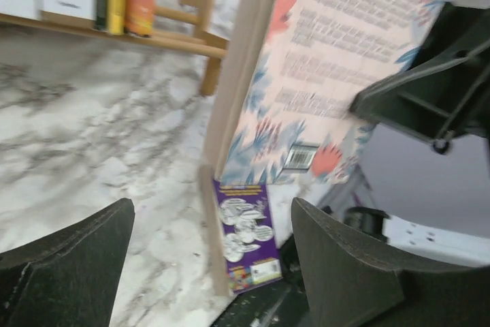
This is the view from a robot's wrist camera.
How far is the yellow book at (118, 30) from the end of the gripper fingers in m? Digits only. 0.241
Would the gripper have to move left or right to meet the floral book at (320, 47)? right
Determine the axial distance between the fingertips and the floral book at (320, 47). Measure in m. Digits only. 0.083
